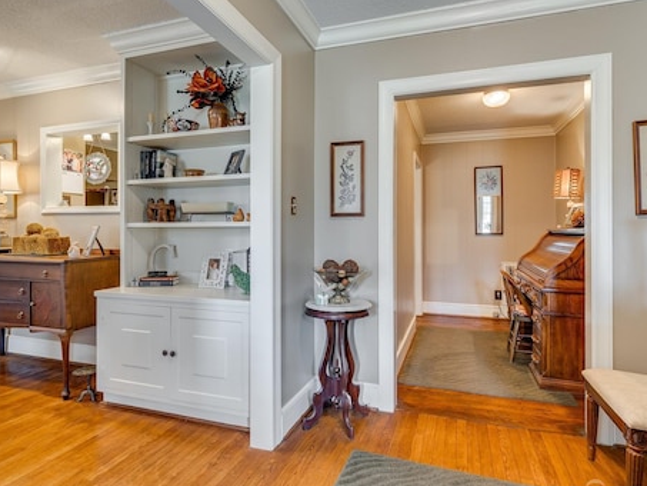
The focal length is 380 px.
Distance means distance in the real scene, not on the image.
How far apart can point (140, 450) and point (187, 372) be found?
0.44 metres

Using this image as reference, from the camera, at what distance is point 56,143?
3460mm

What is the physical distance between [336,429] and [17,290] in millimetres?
2388

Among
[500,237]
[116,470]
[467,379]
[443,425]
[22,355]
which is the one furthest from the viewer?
[500,237]

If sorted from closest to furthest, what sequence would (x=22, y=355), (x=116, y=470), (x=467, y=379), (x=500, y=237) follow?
(x=116, y=470) → (x=467, y=379) → (x=22, y=355) → (x=500, y=237)

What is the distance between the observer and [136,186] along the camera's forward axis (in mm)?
2776

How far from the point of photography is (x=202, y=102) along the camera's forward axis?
2473 millimetres

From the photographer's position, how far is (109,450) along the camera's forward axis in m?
2.08

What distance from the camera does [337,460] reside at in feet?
6.39

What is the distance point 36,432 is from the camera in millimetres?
2275

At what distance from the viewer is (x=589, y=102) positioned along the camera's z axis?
2031 mm

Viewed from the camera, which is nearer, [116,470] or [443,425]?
[116,470]

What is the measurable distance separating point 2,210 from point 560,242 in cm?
497

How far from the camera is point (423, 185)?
5274 mm

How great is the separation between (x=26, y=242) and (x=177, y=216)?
1.16 meters

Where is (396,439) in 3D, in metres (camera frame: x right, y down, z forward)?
(0.42, 1.10, 2.13)

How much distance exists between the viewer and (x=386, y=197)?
7.78 feet

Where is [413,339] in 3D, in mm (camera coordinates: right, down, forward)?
(983, 1034, 4062)

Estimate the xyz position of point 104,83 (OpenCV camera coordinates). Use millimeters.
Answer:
(-1857, -1367, 3255)

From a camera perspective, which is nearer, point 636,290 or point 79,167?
point 636,290

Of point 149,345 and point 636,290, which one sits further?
point 149,345

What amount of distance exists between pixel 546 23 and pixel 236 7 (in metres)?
1.71

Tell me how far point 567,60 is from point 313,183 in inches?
64.3
